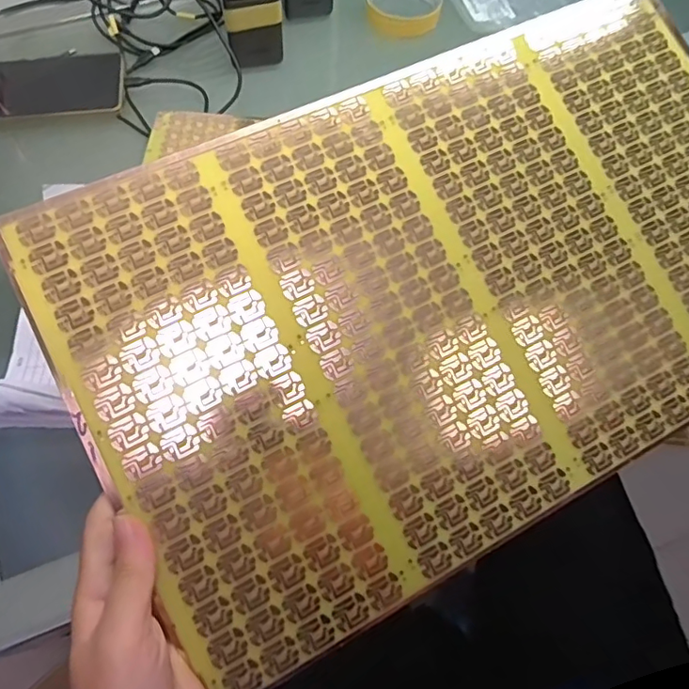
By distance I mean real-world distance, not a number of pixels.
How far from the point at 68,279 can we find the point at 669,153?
392 mm

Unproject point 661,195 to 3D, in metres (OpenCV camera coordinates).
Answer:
(0.209, -0.101, 0.359)

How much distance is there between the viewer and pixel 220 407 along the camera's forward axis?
0.914 ft

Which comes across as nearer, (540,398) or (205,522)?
(205,522)

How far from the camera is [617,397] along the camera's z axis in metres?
0.334

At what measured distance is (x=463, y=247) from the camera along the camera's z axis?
32.3cm

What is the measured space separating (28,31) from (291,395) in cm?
51.5

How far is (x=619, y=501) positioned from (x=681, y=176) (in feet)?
1.229

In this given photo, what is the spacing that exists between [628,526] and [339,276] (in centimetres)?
47.5

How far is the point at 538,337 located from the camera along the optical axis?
32.8cm

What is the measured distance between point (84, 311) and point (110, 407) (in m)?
0.053

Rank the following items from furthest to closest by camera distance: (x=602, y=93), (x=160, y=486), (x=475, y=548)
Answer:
(x=602, y=93) > (x=475, y=548) > (x=160, y=486)

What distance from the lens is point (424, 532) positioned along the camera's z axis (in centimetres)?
29.8

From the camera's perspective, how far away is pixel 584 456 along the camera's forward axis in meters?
0.325

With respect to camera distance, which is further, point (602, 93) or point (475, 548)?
point (602, 93)

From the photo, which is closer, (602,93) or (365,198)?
(365,198)

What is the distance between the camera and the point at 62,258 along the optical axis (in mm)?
268

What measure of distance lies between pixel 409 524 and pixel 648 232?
0.243 metres

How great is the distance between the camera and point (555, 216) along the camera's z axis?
1.118 feet

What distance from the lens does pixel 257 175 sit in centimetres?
29.9

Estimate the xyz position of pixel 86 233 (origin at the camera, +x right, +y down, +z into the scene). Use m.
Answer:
(-0.141, -0.061, 0.272)

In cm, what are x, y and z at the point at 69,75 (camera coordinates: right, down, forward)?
(-33.9, -33.1, 60.0)

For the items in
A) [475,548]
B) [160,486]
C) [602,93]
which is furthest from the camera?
[602,93]
